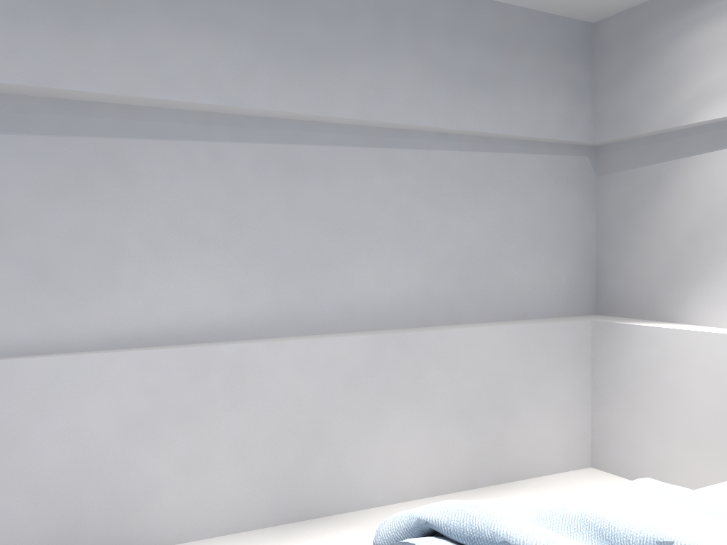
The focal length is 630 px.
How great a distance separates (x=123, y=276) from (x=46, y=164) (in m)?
0.57

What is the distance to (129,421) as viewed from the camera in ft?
9.12

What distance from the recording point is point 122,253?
2.83 m

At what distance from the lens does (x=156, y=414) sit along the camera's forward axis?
9.27 feet

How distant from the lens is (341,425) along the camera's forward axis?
3.18m

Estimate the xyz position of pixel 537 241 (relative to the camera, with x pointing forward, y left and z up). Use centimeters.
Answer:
(390, -108, 19)

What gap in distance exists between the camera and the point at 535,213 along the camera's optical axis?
12.8 feet

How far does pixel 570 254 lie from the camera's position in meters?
4.02

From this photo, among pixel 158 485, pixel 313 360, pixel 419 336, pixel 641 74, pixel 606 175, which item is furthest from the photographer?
pixel 606 175

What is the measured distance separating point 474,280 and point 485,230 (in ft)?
1.00

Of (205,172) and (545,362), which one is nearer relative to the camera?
(205,172)

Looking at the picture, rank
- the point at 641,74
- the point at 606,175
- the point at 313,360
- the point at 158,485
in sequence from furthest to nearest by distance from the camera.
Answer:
the point at 606,175
the point at 641,74
the point at 313,360
the point at 158,485

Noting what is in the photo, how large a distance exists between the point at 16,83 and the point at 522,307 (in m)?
2.88

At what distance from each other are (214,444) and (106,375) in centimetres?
58

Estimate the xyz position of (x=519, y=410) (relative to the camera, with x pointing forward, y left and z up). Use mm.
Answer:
(3616, -895, -793)

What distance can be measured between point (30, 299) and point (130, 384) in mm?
554

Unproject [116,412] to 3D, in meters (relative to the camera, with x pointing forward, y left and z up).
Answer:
(2.76, 1.08, -0.61)

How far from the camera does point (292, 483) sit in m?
3.09

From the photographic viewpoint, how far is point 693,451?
3.30m

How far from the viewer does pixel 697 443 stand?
3.28 m

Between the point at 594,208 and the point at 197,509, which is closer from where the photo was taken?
the point at 197,509

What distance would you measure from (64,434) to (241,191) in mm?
1332

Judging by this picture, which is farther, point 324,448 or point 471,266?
point 471,266
